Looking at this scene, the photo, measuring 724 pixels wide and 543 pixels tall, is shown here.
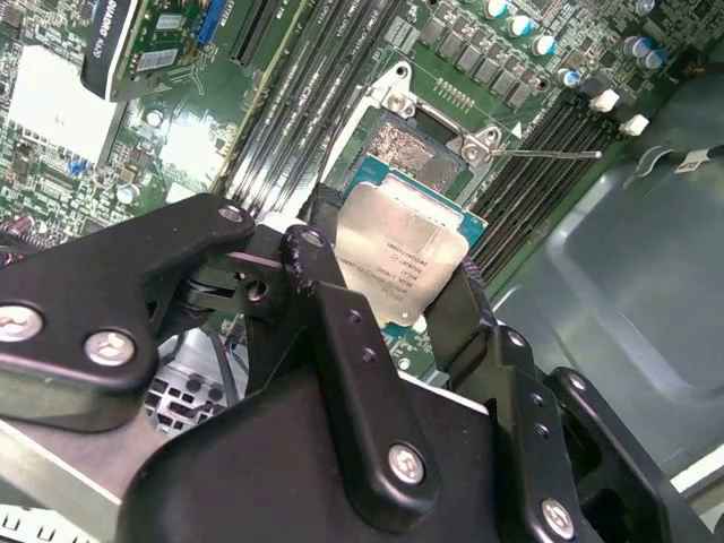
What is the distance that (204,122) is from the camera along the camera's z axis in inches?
8.99

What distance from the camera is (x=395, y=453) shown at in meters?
0.064

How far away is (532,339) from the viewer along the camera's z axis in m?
0.231

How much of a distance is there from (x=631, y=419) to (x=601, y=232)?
0.338ft

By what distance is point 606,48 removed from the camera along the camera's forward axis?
0.212m

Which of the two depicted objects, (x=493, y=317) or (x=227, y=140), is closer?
(x=493, y=317)

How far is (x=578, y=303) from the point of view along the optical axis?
215mm

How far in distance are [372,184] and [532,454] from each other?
0.087 metres

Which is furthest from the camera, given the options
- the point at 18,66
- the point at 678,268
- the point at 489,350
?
the point at 18,66

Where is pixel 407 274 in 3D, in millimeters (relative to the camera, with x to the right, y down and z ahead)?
(16, 2, 149)

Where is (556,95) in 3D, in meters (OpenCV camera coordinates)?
(0.098, -0.086, 0.222)

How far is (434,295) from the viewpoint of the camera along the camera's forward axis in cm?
15.3

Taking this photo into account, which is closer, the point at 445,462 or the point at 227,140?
the point at 445,462

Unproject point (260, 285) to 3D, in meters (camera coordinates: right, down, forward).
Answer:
(-0.024, 0.004, 0.108)

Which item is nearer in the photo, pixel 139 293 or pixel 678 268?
pixel 139 293

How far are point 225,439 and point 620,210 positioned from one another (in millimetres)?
228

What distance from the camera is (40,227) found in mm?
256

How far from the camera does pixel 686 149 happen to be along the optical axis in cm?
20.1

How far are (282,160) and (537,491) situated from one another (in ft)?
0.658

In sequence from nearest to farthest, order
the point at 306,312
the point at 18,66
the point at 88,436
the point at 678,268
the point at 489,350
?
the point at 88,436, the point at 306,312, the point at 489,350, the point at 678,268, the point at 18,66

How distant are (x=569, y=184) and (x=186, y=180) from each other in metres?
0.207

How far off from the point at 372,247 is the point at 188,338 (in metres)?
0.213

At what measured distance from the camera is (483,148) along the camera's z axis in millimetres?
230
